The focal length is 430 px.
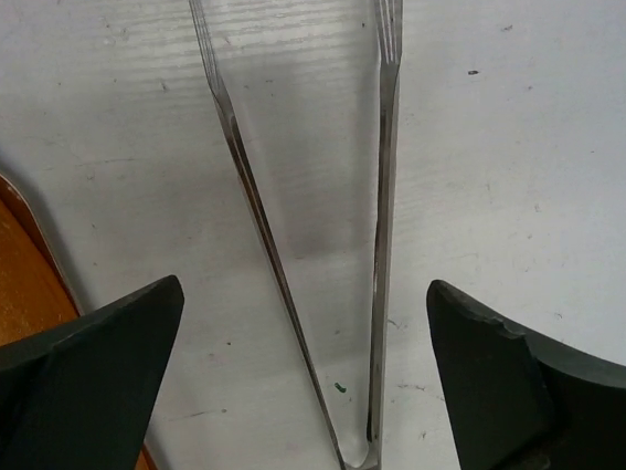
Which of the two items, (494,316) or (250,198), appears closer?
(494,316)

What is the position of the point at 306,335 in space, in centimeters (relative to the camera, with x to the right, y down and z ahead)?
(-0.3, 5.0, 21.7)

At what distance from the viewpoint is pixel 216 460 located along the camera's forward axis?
235 millimetres

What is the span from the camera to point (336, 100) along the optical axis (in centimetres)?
18.1

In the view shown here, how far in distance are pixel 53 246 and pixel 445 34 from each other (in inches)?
7.37

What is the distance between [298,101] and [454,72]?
68 mm

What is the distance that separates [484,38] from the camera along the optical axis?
180 millimetres

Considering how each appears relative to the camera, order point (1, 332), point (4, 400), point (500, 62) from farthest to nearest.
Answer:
point (500, 62), point (1, 332), point (4, 400)

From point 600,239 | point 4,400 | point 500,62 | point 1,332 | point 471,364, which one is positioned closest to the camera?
point 4,400

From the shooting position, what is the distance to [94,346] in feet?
0.313

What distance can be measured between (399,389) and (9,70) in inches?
9.02

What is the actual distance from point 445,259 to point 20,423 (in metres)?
0.182

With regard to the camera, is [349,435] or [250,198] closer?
[250,198]

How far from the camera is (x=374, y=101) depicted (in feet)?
0.600

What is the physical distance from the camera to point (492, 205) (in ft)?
0.677

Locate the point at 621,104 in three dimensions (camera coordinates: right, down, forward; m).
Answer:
(0.144, -0.061, 0.198)

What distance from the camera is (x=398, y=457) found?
25.3 centimetres

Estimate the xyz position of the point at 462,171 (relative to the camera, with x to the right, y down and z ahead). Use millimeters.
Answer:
(69, -29, 199)

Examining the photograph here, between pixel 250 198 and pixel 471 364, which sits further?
pixel 250 198

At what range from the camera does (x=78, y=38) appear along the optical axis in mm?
161

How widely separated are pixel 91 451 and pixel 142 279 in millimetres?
109

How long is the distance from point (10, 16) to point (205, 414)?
19.2cm

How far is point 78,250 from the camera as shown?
0.616ft
